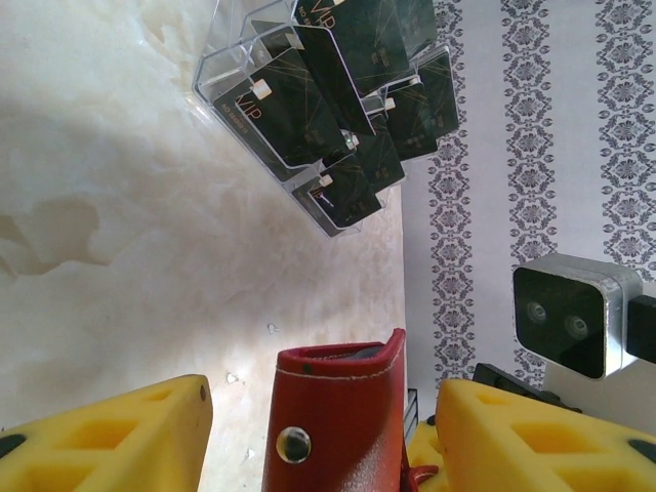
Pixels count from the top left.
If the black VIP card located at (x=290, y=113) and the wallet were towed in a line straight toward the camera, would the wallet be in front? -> yes
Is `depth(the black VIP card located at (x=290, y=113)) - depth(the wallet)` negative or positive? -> positive
